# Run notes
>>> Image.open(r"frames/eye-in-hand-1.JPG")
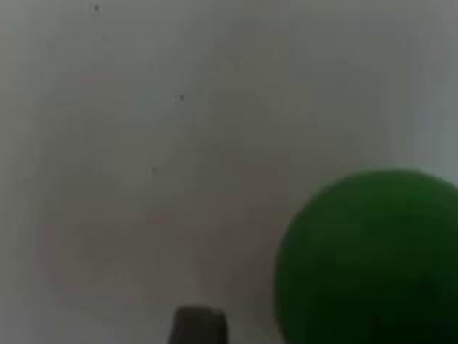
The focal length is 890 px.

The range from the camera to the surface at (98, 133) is 7.5 in.
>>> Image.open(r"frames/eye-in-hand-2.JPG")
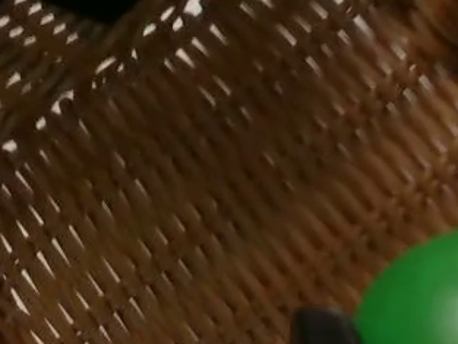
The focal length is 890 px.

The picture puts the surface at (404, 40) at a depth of 9.9 in.
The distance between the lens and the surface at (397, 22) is 9.9 in.
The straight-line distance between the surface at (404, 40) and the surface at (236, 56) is 1.8 in.
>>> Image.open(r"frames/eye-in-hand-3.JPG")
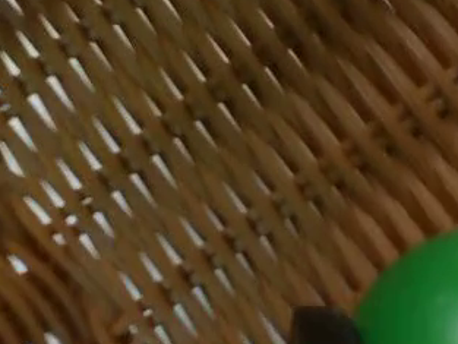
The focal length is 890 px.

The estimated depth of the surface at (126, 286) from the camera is 7.1 in.
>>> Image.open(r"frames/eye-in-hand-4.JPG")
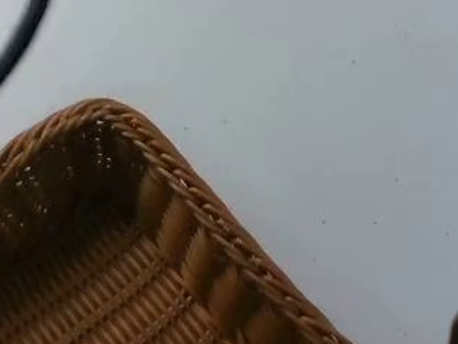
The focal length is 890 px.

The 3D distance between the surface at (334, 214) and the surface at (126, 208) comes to 4.8 in.
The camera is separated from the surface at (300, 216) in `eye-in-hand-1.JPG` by 6.8 in.
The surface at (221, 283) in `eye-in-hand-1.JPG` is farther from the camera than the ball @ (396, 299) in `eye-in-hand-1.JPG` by 1.4 in.
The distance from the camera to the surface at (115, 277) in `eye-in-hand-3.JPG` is 7.1 in.
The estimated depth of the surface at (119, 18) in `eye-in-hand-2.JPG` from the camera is 9.6 in.
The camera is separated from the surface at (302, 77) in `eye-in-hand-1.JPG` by 7.4 in.
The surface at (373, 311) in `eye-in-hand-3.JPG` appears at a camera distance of 4.7 in.
